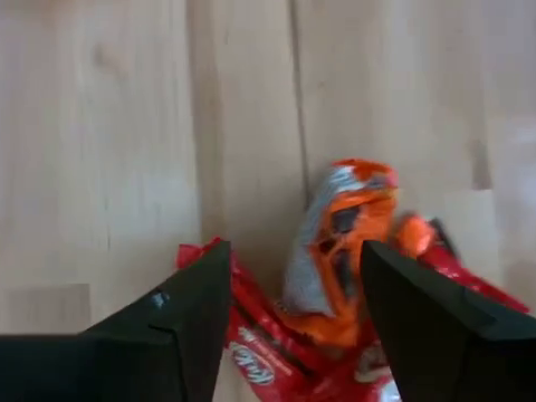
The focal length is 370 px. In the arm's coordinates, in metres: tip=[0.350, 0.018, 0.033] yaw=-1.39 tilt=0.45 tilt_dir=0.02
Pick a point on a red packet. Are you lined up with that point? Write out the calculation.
Red packet: pixel (262, 352)
Where the gripper would land: (295, 254)
Offset right in the image ~ -0.011 m
Offset up in the image ~ -0.035 m
Image right, in the arm's axes = (cos(yaw), sin(yaw)) = (cos(-1.39), sin(-1.39)) = (0.180, -0.984)
Image up, in the arm's axes = (-sin(yaw), cos(yaw)) = (0.984, 0.180)
Move = offset right * image right + offset up * image up = -0.011 * (0.180, -0.984) + (-0.035) * (0.984, 0.180) = (-0.036, 0.005) m
Goal = tip + move = (0.350, 0.018) + (-0.036, 0.005) = (0.314, 0.023) m
Distance to move = sqrt((-0.036)**2 + 0.005**2) = 0.036 m
Lined up (within 0.02 m)? 0.036 >= 0.02, so no
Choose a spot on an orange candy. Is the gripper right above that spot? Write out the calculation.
Orange candy: pixel (346, 240)
Where the gripper would land: (295, 254)
Offset right in the image ~ 0.017 m
Offset up in the image ~ 0.005 m
Image right, in the arm's axes = (cos(yaw), sin(yaw)) = (cos(-1.39), sin(-1.39)) = (0.180, -0.984)
Image up, in the arm's axes = (-sin(yaw), cos(yaw)) = (0.984, 0.180)
Move = offset right * image right + offset up * image up = 0.017 * (0.180, -0.984) + 0.005 * (0.984, 0.180) = (0.008, -0.016) m
Goal = tip + move = (0.350, 0.018) + (0.008, -0.016) = (0.358, 0.002) m
Distance to move = sqrt(0.008**2 + (-0.016)**2) = 0.018 m
Lined up (within 0.02 m)? 0.018 < 0.02, so yes
